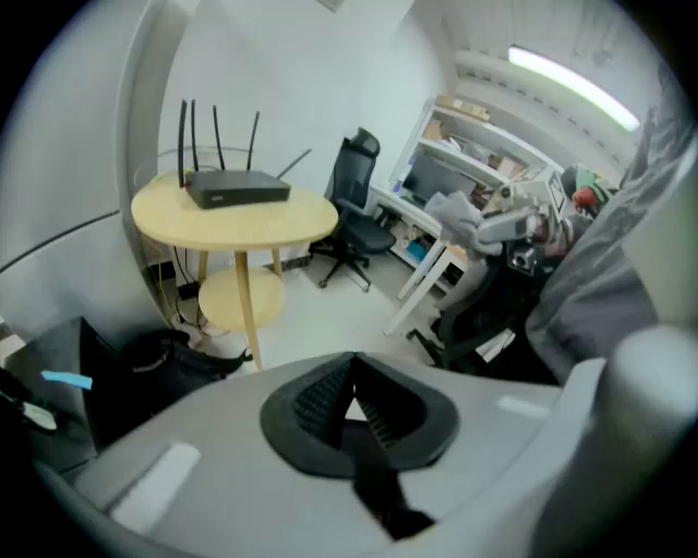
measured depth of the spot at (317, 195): 0.599m.
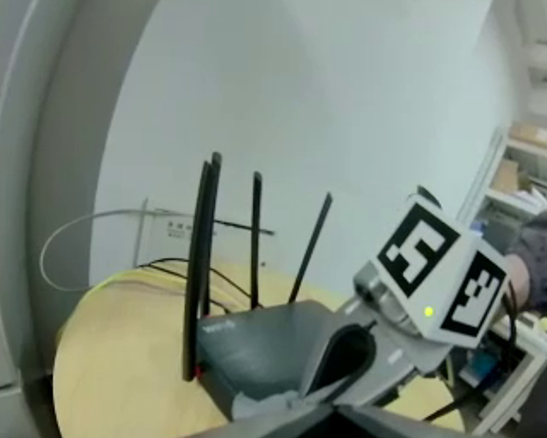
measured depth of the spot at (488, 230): 1.191m.
